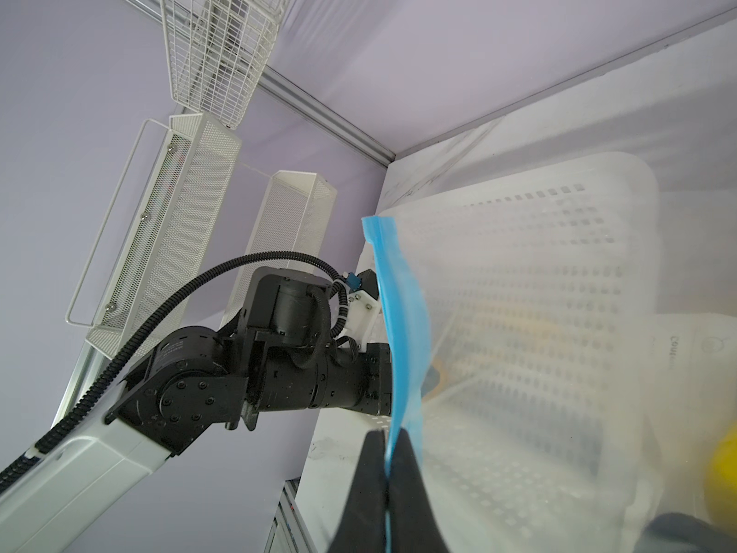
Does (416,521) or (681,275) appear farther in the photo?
(681,275)

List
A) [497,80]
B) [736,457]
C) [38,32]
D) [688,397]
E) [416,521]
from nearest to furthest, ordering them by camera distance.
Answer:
[416,521] < [736,457] < [688,397] < [497,80] < [38,32]

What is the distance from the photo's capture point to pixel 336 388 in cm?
30.2

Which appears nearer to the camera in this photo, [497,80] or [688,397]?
[688,397]

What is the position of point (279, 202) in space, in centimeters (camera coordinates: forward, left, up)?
(61.7, 17.3, 13.7)

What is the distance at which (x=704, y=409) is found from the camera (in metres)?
0.208

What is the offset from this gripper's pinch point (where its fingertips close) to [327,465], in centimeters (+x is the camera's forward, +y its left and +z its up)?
(49.0, 7.8, -27.8)

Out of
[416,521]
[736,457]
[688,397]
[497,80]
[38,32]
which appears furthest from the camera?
[38,32]

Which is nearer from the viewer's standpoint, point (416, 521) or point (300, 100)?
point (416, 521)

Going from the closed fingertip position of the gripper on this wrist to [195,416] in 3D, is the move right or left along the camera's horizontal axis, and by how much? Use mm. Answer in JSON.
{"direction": "left", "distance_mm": 132}

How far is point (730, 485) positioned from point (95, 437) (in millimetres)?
419

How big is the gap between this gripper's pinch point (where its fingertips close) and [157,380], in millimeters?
201

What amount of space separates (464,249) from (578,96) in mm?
217

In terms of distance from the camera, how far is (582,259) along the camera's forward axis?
0.979ft

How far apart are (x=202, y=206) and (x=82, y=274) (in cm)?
22.5

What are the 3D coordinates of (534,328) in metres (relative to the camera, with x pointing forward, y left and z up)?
(0.323, -0.178, -0.051)

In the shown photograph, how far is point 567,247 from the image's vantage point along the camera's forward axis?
31.3 cm

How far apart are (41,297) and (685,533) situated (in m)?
0.764

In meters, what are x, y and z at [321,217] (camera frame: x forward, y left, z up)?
(0.539, 0.079, 0.097)

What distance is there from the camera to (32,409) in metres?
0.492

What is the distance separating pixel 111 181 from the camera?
51.2 centimetres

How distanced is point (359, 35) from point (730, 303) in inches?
19.97

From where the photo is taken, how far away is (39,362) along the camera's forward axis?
49.1 cm

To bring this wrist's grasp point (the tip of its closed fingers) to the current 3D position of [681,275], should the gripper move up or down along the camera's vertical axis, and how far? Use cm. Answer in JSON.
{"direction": "up", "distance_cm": 4.8}

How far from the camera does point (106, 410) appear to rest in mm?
231

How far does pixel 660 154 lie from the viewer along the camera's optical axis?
0.269m

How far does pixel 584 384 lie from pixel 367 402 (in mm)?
202
